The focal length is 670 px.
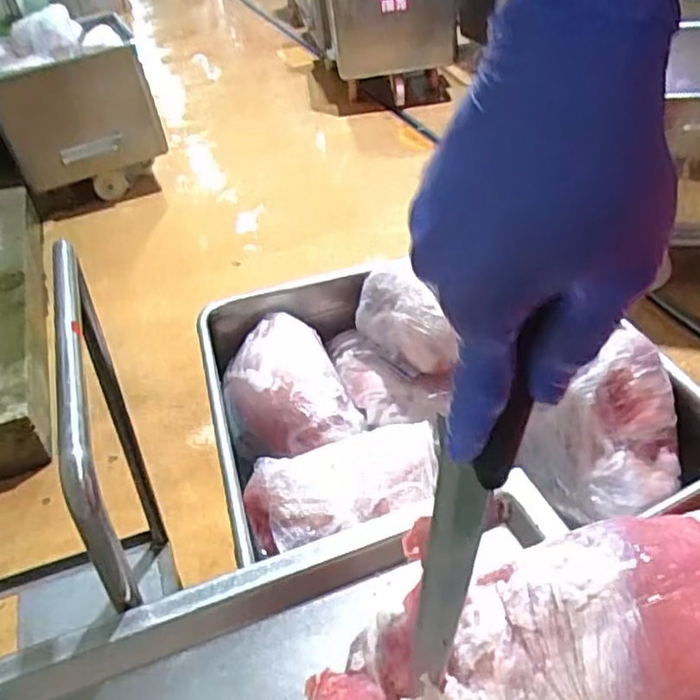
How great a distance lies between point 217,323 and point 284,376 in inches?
8.33

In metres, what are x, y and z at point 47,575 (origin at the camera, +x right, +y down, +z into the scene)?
(-0.492, 0.367, 1.084)

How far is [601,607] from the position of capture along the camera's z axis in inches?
13.56

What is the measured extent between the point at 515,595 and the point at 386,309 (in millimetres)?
814

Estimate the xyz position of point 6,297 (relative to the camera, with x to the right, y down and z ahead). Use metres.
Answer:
(-1.035, -0.158, 2.008)

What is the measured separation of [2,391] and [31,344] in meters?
0.264

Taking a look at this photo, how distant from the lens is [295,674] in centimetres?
53.6

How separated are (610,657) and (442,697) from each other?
0.086 m

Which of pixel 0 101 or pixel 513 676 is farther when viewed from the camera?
pixel 0 101

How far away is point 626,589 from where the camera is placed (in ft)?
1.141

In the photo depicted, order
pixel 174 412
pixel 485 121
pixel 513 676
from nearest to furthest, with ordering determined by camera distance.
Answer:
1. pixel 485 121
2. pixel 513 676
3. pixel 174 412

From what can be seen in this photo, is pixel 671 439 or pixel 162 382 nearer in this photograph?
pixel 671 439

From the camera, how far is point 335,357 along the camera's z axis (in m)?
1.199

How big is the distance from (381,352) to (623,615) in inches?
33.08

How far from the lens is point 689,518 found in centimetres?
39.4

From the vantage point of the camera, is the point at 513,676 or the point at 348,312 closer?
the point at 513,676

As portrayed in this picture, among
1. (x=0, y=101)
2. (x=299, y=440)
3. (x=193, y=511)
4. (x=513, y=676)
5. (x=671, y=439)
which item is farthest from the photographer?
(x=0, y=101)

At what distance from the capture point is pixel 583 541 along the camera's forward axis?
38.6 cm

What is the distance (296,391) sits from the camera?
1.028 meters

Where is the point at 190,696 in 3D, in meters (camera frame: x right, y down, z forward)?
(-0.127, 0.276, 0.530)

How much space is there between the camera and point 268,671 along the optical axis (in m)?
0.541

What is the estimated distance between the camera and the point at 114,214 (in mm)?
2737

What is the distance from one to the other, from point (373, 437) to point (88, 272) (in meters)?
1.829
